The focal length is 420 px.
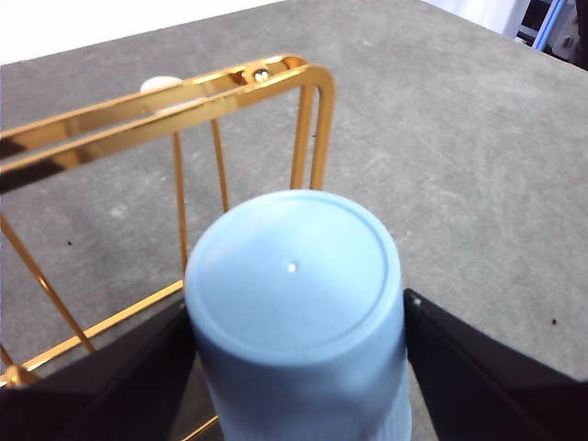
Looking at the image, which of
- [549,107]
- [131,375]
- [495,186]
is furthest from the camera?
[549,107]

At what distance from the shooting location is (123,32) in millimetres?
516

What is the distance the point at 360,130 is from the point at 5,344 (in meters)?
0.329

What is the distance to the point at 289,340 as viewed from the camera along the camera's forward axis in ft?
0.298

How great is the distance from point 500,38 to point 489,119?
0.227 meters

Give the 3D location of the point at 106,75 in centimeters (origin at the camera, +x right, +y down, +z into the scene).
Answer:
(-21.0, -15.7, 45.3)

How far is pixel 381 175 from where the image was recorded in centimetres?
36.9

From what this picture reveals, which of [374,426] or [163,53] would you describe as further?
[163,53]

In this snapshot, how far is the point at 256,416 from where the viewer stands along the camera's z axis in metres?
0.100

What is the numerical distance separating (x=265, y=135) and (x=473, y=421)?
342mm

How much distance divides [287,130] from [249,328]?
335mm

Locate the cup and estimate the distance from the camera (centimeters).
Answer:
[294, 304], 9.6 centimeters

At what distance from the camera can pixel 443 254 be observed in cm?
31.0

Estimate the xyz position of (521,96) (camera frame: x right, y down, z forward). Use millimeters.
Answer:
(251, -142, 478)

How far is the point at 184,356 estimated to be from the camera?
0.114 m

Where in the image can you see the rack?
(185,102)

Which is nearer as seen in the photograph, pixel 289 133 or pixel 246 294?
pixel 246 294

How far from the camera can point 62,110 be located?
15.96 inches

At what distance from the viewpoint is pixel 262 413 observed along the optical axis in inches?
3.86
